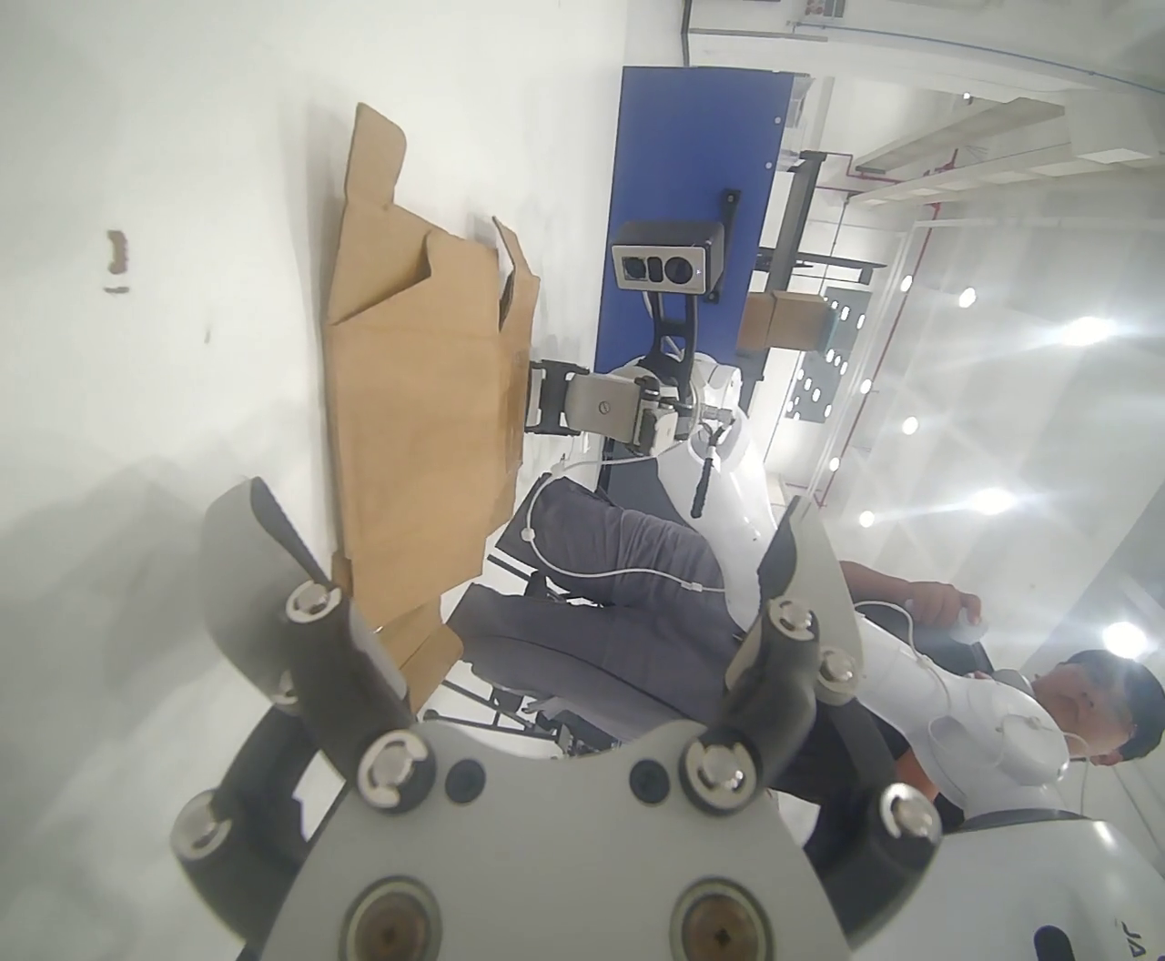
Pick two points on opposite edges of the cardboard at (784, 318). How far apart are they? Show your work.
True size ~ 8.9 cm
Opposite edges: (784, 347), (785, 291)
Size in the image = sqrt((785 - 784)**2 + (347 - 291)**2) = 56 px
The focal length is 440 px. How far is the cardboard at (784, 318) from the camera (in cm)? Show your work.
Depth = focal length * true size / size in the image = 440 * 8.9 / 56 = 69.9 cm
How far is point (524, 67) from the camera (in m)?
0.227
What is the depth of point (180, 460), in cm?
9.8
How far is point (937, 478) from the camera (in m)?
5.059
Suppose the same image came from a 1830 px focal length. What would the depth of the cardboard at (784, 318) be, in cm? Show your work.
Depth = focal length * true size / size in the image = 1830 * 8.9 / 56 = 290.8 cm
